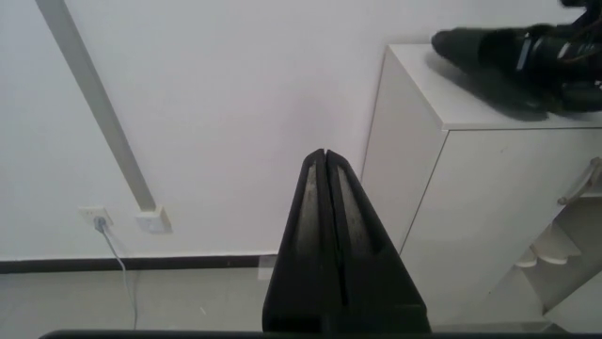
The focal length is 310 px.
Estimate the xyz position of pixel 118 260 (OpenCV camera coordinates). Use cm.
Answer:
(-51.4, 24.6, 87.7)

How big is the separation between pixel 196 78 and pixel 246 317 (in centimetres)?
65.9

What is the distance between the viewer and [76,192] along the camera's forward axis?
73.3 cm

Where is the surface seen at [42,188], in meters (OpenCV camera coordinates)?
(-0.601, 0.035, 0.721)

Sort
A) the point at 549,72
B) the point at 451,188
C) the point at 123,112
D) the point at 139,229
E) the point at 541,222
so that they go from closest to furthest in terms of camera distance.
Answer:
the point at 549,72
the point at 451,188
the point at 541,222
the point at 123,112
the point at 139,229

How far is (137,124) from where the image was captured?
2.015ft

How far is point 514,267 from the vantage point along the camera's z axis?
0.842m

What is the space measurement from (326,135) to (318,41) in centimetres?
19.1

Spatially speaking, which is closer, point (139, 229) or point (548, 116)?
point (548, 116)

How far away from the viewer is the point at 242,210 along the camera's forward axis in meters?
0.800

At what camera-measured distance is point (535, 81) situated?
0.342 meters

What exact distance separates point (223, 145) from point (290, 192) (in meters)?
0.198

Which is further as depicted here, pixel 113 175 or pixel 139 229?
pixel 139 229

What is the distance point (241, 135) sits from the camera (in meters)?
0.641

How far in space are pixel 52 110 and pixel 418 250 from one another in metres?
0.713

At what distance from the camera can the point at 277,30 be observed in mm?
510

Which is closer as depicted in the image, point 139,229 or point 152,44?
point 152,44

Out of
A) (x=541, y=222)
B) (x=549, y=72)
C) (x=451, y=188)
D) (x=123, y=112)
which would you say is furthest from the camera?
(x=123, y=112)

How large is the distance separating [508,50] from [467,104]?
0.235 ft

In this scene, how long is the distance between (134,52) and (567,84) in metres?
0.604

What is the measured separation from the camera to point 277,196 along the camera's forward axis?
2.522 feet

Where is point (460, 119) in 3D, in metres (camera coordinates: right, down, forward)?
(0.178, -0.060, 0.340)

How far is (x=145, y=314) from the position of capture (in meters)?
0.873
